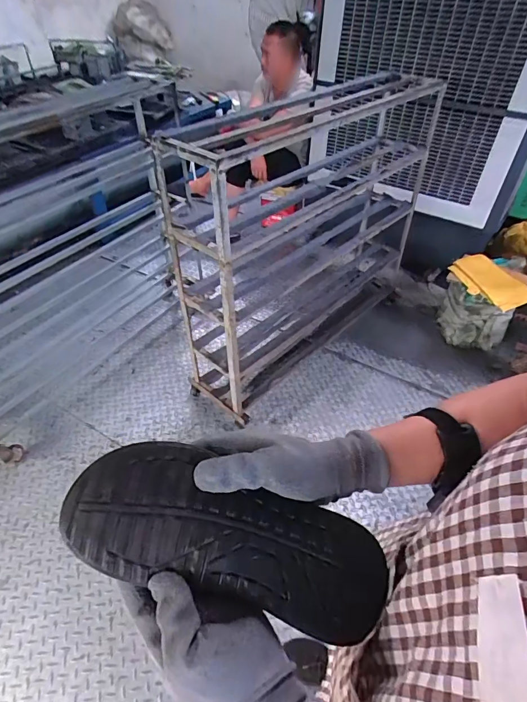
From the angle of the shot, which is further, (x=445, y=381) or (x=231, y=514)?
(x=445, y=381)

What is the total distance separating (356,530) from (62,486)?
1480 millimetres

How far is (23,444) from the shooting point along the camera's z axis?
1.626m

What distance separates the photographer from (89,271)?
198.8cm

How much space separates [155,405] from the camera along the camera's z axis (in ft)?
5.926

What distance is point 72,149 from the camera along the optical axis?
236.0cm

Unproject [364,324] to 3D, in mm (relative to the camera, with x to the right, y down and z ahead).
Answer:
(553, -147, 2205)

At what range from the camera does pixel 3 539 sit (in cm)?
137.3

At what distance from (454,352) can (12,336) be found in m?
2.182

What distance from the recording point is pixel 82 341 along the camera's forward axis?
2.086 m

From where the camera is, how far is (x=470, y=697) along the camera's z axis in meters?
0.211

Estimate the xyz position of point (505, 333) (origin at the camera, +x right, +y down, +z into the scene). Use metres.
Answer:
(1.193, -0.085, 1.975)

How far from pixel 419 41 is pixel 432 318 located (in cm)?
139.8

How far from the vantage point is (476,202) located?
7.139 ft

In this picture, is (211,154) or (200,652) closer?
(200,652)

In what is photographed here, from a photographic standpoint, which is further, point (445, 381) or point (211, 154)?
point (445, 381)

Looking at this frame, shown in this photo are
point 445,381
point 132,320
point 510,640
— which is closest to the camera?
point 510,640

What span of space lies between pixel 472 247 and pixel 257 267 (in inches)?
59.84

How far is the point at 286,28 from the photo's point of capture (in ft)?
7.296

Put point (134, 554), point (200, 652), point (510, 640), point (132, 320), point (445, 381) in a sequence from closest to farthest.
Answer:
point (510, 640), point (200, 652), point (134, 554), point (445, 381), point (132, 320)

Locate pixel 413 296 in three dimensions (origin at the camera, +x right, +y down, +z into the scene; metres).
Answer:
(0.892, -0.323, 2.381)

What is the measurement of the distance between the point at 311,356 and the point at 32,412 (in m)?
1.300

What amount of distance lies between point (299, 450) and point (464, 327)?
1.984m
